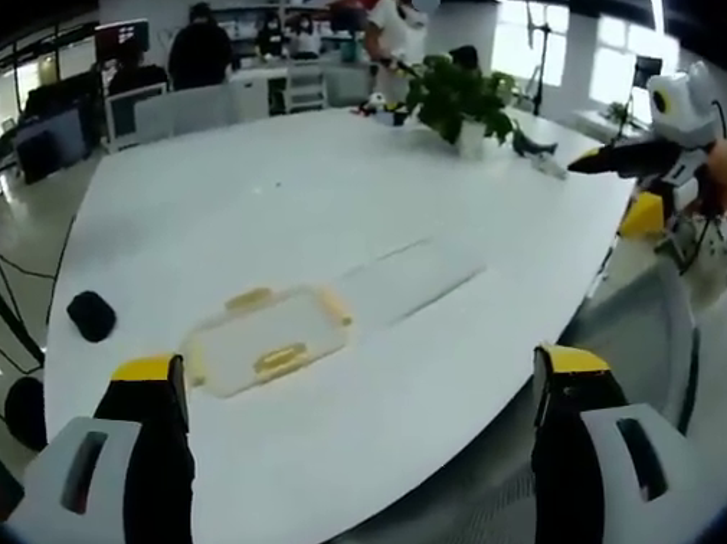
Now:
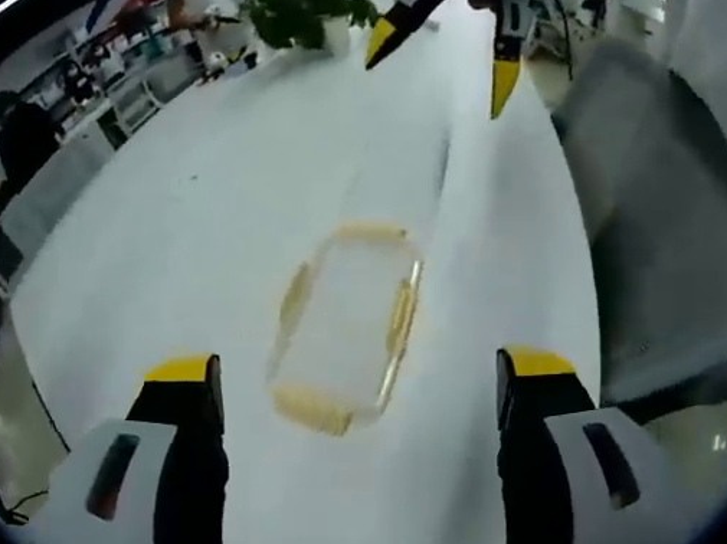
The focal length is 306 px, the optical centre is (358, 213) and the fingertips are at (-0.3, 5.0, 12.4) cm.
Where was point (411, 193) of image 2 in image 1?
[387, 301]
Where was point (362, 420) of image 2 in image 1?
[211, 392]
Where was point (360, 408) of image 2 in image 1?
[215, 384]
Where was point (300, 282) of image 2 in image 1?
[254, 297]
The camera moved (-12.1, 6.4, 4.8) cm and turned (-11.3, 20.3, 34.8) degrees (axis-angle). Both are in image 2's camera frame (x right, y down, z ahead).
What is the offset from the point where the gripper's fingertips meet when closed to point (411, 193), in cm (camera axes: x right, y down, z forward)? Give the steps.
In image 1: (387, 301)
Lens distortion: small
Corrected for the turn = (387, 301) rotated by (11.3, -20.3, -34.8) degrees = (311, 242)
Parallax in x = 311 - 411 = -100 px
Pixels from centre = 311 - 358 = -47 px
Depth = (focal length * move right - pixels from centre * move ahead) / parallax = (306 * (-12.1) - (-47) * 4.8) / (-100) = (-3702.6 - (-225.6)) / (-100) = -3477 / (-100) = 34.8 cm
Right of the camera = (x - centre x) * depth / focal length = (411 - 358) * 34.8 / 306 = 6.0 cm
Down from the camera = (y - centre y) * depth / focal length = (193 - 213) * 34.8 / 306 = -2.3 cm
Offset = (right, down, depth) - fingertips = (6.0, -2.3, 34.8) - (-0.3, 5.0, 12.4) = (6.3, -7.3, 22.4) cm
Between the fingers? no
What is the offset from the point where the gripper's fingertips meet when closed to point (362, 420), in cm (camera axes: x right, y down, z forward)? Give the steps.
In image 1: (211, 392)
Lens distortion: large, but it mostly cancels out here
Corrected for the turn = (211, 392) rotated by (11.3, -20.3, -34.8) degrees = (217, 429)
Parallax in x = 217 - 362 = -145 px
Pixels from centre = 217 - 358 = -141 px
Depth = (focal length * move right - pixels from centre * move ahead) / parallax = (306 * (-12.1) - (-141) * 4.8) / (-145) = (-3702.6 - (-676.8)) / (-145) = -3025.8 / (-145) = 20.9 cm
Right of the camera ~ 0.3 cm
Down from the camera ~ 17.0 cm
Offset = (right, down, depth) - fingertips = (0.3, 17.0, 20.9) - (-0.3, 5.0, 12.4) = (0.6, 12.0, 8.5) cm
Between the fingers? no
